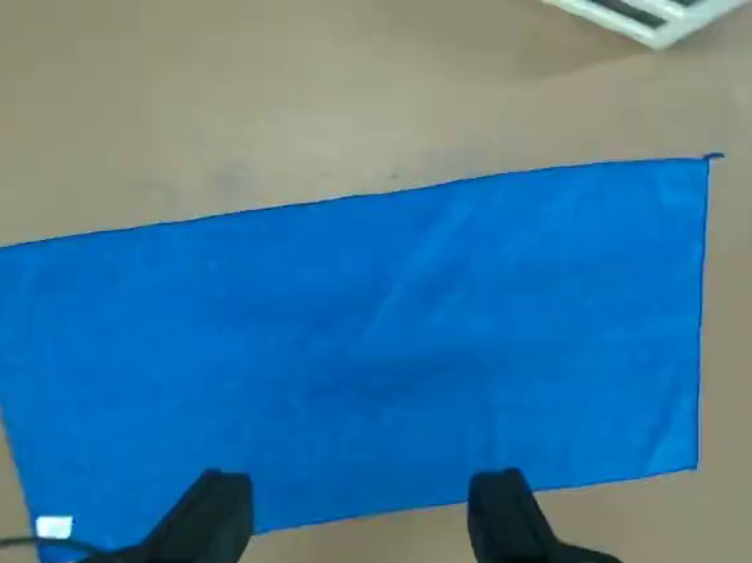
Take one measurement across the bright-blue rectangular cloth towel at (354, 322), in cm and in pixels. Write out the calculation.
Real size ≈ 33.9 cm
Edge pixels: (337, 200), (381, 512)
Apparent size = √((381 − 337)² + (512 − 200)²) = 315 px
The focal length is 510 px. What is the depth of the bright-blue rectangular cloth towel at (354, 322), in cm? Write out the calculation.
Depth = focal length × real size ÷ apparent size = 510 × 33.9 ÷ 315 = 54.9 cm
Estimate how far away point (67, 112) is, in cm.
46.6
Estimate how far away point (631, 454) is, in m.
0.564
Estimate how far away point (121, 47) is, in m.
0.456
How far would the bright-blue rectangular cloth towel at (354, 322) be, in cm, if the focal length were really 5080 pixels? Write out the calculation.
Depth = focal length × real size ÷ apparent size = 5080 × 33.9 ÷ 315 = 546.7 cm
